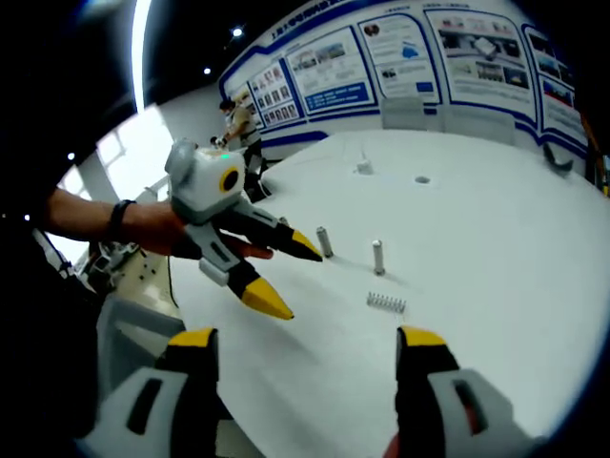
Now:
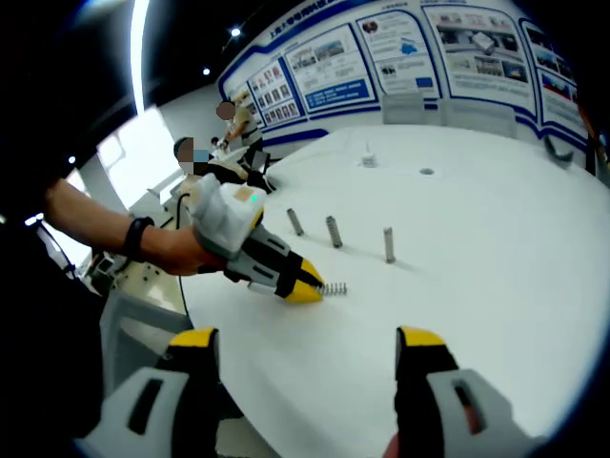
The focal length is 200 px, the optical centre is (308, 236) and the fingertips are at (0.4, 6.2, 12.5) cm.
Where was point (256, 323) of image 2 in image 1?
[251, 330]
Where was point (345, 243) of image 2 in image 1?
[335, 254]
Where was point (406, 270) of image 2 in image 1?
[396, 282]
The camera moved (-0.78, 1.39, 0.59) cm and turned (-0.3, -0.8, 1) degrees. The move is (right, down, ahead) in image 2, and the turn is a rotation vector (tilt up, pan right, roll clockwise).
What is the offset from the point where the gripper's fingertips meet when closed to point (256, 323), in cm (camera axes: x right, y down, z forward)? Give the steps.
Match in image 1: (251, 330)
Lens distortion: too large to triangulate
Depth by eye ≈ 26.2 cm
Right of the camera ≈ -7.4 cm
Down from the camera ≈ 12.6 cm
Offset = (right, down, depth) − fingertips = (-7.4, 12.6, 26.2) − (0.4, 6.2, 12.5) = (-7.8, 6.4, 13.7) cm
Between the fingers? no
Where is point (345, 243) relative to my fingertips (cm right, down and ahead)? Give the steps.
Match in image 1: (335, 254)
Lens distortion: small
With the camera's turn undone = (335, 254) rotated by (0.3, 0.8, -1) degrees = (338, 252)
Shift in y = 252 − 243 = 9 px, too small to triangulate
Depth by eye ≈ 33.2 cm
Right of the camera ≈ 6.3 cm
Down from the camera ≈ 1.2 cm
Offset = (right, down, depth) − fingertips = (6.3, 1.2, 33.2) − (0.4, 6.2, 12.5) = (5.9, -5.0, 20.7) cm
Between the fingers? no
